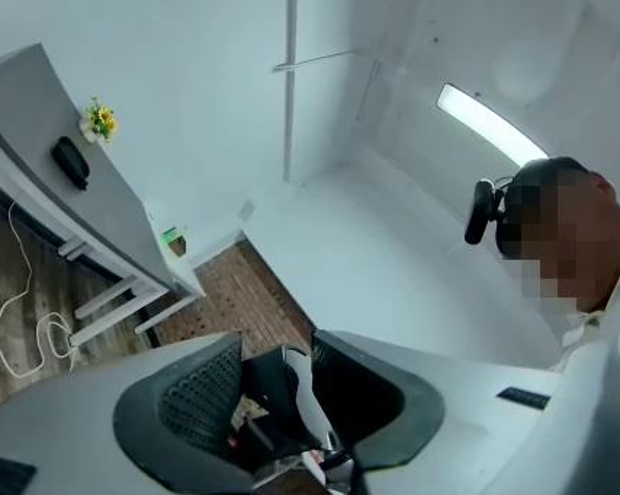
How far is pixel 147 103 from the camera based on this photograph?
83.2 cm

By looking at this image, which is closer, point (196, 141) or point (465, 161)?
point (196, 141)

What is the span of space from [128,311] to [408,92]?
2742mm

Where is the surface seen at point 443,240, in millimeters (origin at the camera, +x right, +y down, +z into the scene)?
(1457, -57, 2269)

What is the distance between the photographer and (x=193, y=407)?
0.06 metres

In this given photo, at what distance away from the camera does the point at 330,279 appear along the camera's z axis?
2.05m

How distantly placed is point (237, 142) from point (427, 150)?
1775mm

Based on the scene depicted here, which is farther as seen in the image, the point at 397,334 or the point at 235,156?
the point at 397,334

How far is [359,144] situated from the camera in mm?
2446

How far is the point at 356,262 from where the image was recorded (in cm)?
214.3

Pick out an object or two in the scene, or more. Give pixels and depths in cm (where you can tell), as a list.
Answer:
- small flower pot (100, 122): 60.0 cm
- grey desk (13, 119)

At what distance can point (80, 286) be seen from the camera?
1.07 meters

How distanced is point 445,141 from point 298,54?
4.851 feet

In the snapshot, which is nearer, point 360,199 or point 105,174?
point 105,174

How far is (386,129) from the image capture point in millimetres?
2105

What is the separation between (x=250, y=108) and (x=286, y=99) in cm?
32.2

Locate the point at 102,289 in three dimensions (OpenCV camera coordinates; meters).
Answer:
(-1.682, 0.399, 1.318)

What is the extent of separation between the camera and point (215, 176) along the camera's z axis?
1.60 metres
